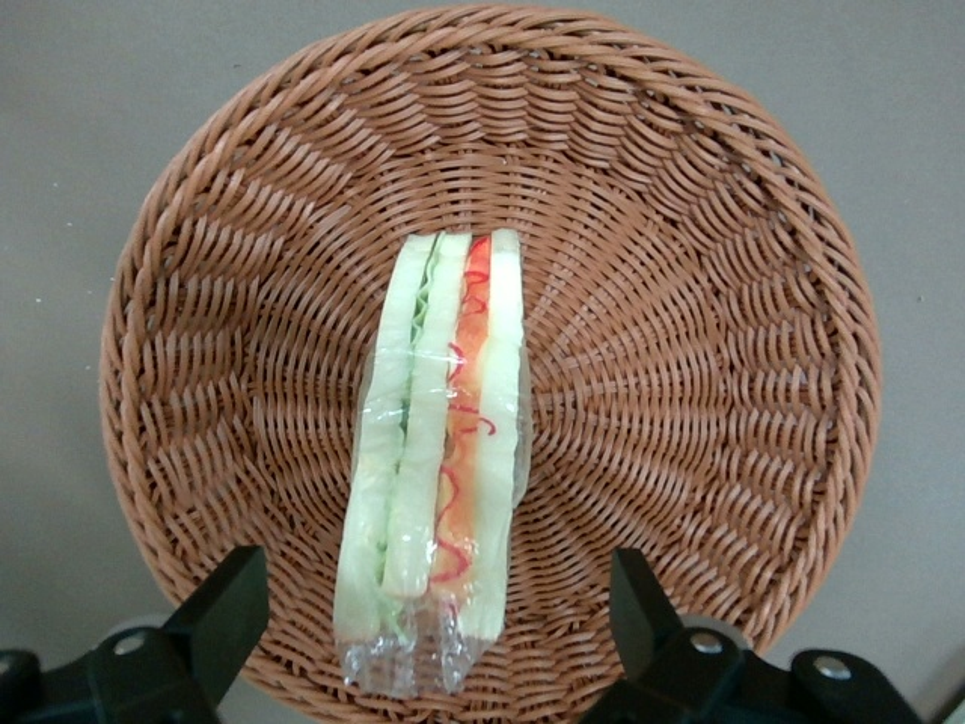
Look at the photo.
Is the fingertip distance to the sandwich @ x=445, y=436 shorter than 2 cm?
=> no
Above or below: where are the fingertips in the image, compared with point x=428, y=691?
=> above
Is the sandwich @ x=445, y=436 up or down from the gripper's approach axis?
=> up
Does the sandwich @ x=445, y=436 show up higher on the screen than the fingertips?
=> yes
